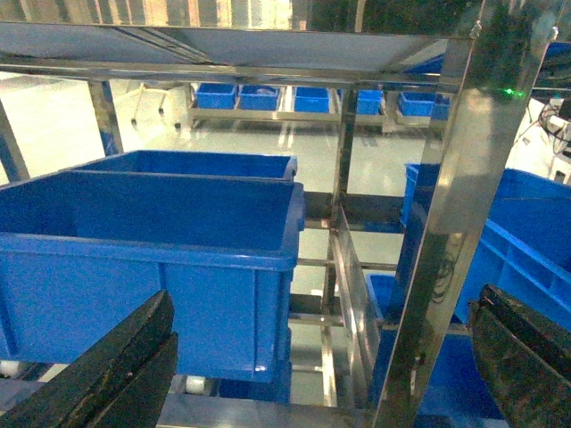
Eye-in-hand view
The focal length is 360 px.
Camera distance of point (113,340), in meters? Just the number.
0.078

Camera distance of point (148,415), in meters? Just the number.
0.087

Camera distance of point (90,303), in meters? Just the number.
0.394

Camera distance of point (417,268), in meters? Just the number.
0.252

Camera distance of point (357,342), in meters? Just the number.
0.556

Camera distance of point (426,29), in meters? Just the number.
0.181

